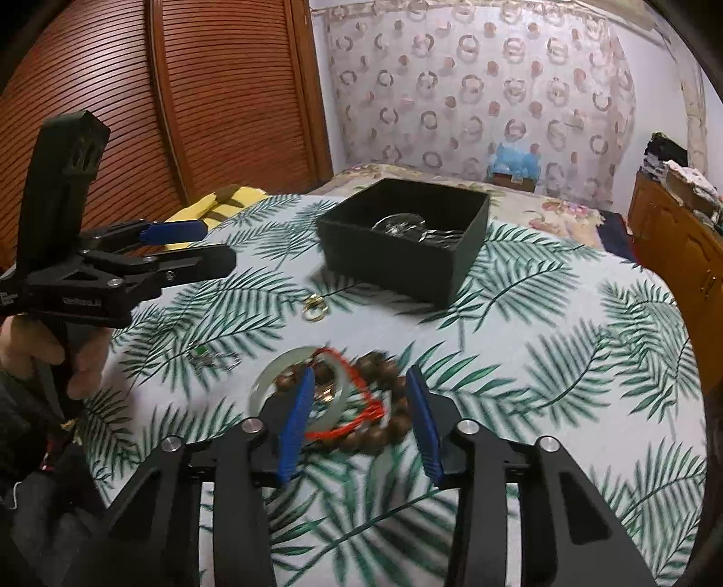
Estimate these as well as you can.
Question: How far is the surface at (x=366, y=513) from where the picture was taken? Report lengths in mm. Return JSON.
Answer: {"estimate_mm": 114}

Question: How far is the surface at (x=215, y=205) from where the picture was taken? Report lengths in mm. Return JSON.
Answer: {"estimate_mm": 671}

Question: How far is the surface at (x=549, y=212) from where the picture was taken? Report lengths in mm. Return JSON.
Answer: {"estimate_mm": 946}

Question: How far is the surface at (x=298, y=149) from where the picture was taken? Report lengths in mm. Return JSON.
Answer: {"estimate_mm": 1185}

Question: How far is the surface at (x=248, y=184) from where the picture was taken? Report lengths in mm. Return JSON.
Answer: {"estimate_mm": 1000}

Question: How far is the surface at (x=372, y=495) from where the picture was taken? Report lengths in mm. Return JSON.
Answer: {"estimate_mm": 122}

